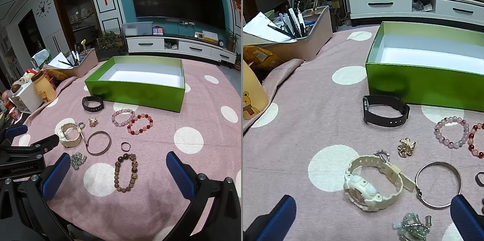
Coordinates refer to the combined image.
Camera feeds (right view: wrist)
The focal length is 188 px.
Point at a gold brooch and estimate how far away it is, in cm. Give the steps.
Location: (406, 147)
Endpoints: (402, 157), (409, 138)
Apparent size = √((409 − 402)² + (157 − 138)²) = 20 px
Physical size ≈ 2.7 cm
Depth = focal length × physical size ÷ apparent size = 188 × 2.7 ÷ 20 = 25.4 cm
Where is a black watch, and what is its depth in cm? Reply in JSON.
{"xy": [386, 109], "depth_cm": 29.4}
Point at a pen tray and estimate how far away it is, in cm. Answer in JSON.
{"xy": [302, 34], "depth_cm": 38.5}
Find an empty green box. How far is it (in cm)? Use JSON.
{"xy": [445, 89], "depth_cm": 25.9}
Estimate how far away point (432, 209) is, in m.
0.198
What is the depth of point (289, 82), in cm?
36.4
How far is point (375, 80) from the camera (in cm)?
27.0
